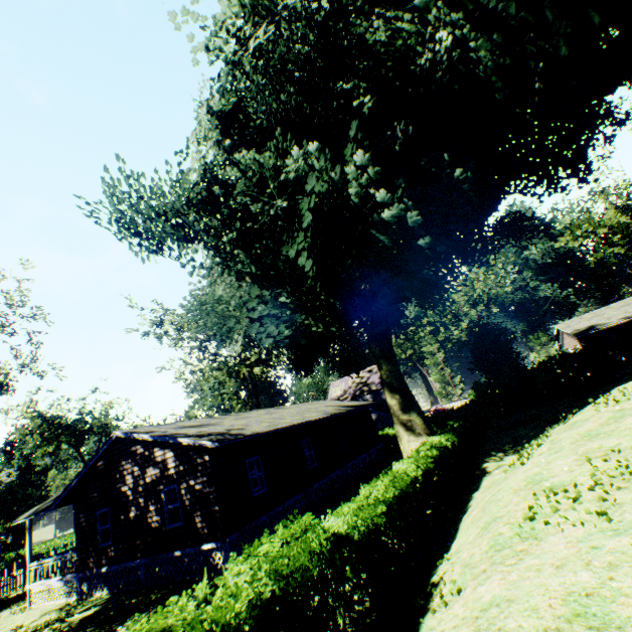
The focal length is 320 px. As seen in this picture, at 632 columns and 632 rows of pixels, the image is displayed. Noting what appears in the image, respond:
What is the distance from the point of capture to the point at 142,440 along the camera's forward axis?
15.5 metres

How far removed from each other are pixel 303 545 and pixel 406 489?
435 cm

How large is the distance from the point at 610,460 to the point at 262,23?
16.5 metres

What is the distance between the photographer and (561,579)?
3972mm

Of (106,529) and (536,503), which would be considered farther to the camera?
(106,529)

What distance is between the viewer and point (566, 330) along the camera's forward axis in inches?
1471

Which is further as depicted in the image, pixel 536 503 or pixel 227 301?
pixel 227 301

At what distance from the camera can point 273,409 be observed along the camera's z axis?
25573 mm

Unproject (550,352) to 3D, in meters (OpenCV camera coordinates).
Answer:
(52.18, 8.14, 71.48)

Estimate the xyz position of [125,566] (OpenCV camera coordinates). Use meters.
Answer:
(-8.55, 11.20, 14.53)

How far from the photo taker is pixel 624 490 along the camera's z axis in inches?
192

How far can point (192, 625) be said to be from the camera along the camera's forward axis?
355cm

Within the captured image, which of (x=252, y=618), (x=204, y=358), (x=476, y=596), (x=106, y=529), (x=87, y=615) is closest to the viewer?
(x=252, y=618)

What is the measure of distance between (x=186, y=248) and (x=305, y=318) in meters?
7.39

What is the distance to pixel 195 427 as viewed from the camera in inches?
650

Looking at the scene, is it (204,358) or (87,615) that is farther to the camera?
(204,358)

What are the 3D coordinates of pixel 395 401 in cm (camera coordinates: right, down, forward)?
(457, 493, 1871)

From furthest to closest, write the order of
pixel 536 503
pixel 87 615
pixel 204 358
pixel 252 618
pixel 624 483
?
pixel 204 358 → pixel 87 615 → pixel 536 503 → pixel 624 483 → pixel 252 618

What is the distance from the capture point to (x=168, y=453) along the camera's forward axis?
14511mm

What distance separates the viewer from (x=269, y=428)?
15784mm

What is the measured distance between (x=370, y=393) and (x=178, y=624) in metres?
47.9

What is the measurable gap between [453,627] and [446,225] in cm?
1374

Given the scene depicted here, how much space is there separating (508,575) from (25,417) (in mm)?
62845
